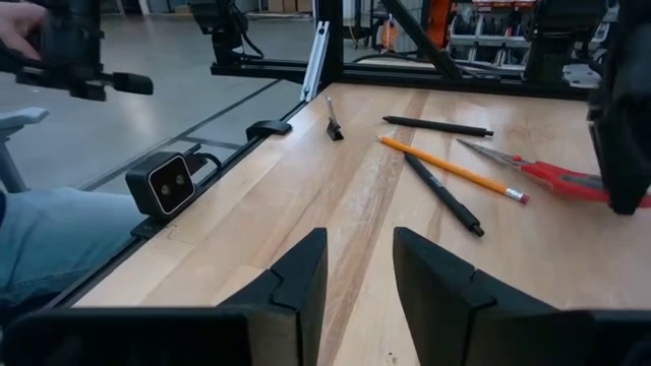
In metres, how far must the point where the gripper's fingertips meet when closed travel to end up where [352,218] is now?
0.184

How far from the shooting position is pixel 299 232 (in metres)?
0.280

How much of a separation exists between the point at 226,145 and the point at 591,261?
215.0cm

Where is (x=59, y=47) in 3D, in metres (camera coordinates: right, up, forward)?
(-0.302, 0.155, 0.366)

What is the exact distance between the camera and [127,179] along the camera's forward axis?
27.7cm

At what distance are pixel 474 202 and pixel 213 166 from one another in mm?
273

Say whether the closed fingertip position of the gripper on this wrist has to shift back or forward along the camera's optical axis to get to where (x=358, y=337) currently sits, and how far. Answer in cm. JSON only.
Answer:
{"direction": "forward", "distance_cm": 8.9}

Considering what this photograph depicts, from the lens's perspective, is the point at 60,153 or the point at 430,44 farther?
the point at 60,153

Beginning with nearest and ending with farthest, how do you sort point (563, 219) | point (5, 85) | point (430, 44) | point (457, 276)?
point (457, 276) → point (563, 219) → point (430, 44) → point (5, 85)

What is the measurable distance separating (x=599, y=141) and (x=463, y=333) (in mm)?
259

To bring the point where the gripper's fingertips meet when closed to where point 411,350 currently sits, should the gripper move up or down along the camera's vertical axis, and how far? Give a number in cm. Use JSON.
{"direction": "down", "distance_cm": 7.8}

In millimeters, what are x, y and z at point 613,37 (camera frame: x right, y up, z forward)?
(209, 108, 237)

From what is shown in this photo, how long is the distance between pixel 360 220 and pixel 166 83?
3654 millimetres

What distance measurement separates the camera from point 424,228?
277mm

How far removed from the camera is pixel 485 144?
15.61 inches

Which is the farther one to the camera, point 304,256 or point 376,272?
point 376,272

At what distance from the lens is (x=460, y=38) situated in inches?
73.87

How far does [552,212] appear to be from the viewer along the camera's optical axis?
0.286m

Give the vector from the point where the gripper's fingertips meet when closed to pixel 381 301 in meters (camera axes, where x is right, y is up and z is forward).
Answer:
(0.026, -0.060, 0.110)

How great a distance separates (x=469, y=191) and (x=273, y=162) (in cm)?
21.4

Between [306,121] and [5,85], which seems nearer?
[306,121]

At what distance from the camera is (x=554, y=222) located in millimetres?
276

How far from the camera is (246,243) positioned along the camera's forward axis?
27.2 cm

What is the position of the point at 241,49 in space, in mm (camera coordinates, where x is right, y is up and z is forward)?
(-181, 287, 694)

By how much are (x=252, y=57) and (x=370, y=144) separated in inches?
16.83

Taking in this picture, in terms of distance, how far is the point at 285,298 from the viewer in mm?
61

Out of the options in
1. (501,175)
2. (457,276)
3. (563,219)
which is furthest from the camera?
(501,175)
